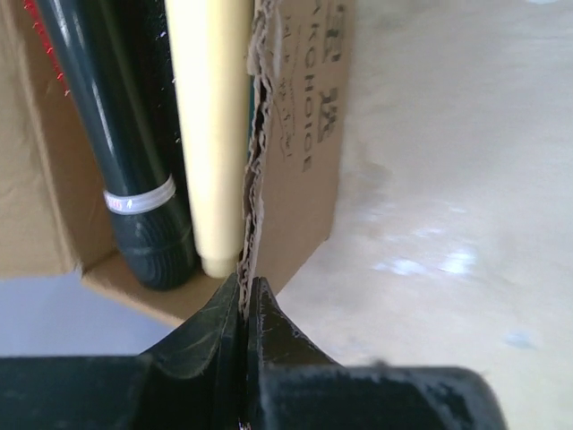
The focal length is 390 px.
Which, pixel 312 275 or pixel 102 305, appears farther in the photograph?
pixel 102 305

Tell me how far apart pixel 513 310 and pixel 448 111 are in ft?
0.472

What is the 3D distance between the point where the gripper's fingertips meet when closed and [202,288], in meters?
0.073

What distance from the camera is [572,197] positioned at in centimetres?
23.1

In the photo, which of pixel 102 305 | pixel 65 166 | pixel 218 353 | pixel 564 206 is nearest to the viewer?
pixel 218 353

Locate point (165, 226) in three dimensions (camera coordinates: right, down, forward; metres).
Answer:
(-0.063, 0.006, 0.198)

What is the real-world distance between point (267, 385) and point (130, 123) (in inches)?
6.61

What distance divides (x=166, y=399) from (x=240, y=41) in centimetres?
12.3

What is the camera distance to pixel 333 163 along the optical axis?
0.264 metres

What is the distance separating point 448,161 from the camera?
0.252 metres

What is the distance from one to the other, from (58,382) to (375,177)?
0.262 m

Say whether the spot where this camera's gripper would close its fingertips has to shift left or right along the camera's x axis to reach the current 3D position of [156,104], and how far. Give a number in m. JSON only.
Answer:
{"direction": "left", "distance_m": 0.049}

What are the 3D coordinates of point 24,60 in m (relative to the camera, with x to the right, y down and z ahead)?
(-0.129, -0.076, 0.182)

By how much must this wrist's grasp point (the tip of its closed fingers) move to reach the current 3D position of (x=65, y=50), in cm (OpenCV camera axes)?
(-7.9, -9.5, 1.1)

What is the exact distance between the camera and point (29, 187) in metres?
0.207

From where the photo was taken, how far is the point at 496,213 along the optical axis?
0.251m

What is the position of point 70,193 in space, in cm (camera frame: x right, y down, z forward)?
(-12.6, -1.2, 21.8)

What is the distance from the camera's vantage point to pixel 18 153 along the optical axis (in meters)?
0.199

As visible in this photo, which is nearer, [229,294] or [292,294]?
[229,294]

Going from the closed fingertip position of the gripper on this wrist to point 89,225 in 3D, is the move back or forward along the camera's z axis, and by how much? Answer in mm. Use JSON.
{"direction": "forward", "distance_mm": 85}

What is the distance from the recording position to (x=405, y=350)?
0.321 m

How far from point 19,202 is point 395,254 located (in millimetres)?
249

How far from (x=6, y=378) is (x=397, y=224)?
10.69 inches

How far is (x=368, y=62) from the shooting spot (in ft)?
0.815

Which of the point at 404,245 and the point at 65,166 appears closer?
the point at 65,166

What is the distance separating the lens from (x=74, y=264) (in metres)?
0.230

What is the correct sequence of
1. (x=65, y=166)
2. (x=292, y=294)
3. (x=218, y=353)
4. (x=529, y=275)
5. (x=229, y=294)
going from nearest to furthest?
(x=218, y=353)
(x=229, y=294)
(x=65, y=166)
(x=529, y=275)
(x=292, y=294)
